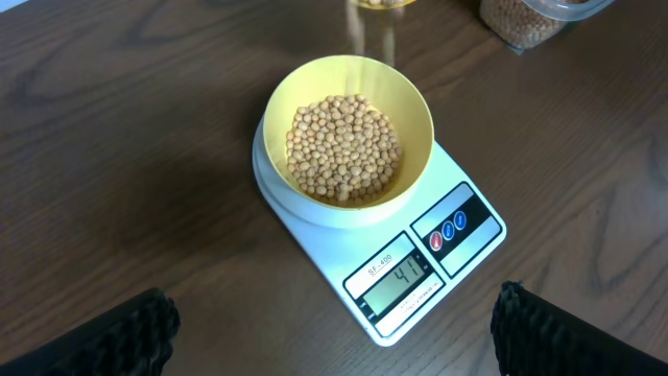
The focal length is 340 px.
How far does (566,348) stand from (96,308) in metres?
0.31

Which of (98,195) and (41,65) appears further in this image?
(41,65)

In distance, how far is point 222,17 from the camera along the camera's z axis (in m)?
0.36

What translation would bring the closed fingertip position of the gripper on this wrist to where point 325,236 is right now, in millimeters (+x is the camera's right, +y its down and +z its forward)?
(-8, 5, 174)

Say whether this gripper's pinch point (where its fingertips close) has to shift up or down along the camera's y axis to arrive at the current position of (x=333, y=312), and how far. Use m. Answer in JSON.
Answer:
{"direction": "down", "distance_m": 0.067}

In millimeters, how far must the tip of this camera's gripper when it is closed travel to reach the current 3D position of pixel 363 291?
174

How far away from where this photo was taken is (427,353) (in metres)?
0.27

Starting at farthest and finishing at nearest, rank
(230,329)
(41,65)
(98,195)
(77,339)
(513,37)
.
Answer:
(513,37) → (41,65) → (98,195) → (230,329) → (77,339)

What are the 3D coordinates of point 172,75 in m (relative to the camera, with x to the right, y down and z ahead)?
(-0.161, -0.111, 0.332)

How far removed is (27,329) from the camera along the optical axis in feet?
0.82

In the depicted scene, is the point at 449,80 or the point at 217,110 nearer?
the point at 217,110

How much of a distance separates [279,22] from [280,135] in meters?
0.18

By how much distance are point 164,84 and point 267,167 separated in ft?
0.51

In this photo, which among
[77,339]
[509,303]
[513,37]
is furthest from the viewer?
[513,37]

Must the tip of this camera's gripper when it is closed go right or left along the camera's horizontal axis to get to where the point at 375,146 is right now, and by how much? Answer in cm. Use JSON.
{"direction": "right", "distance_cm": 3.2}

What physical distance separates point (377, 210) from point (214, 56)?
232 millimetres

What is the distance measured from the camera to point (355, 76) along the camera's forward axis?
0.27m

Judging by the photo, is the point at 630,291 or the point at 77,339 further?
the point at 630,291

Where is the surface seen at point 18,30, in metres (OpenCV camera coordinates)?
(-0.315, -0.156, 0.333)

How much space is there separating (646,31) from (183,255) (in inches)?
22.66

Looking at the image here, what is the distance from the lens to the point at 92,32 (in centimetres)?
34.0

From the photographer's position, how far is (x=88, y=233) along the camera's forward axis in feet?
0.91

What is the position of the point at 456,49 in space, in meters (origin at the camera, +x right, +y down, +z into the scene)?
(0.134, -0.154, 0.375)

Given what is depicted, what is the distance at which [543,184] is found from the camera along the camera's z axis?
329mm

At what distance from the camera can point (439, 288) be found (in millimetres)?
272

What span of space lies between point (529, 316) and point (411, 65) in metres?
0.33

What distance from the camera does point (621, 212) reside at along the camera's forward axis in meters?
0.33
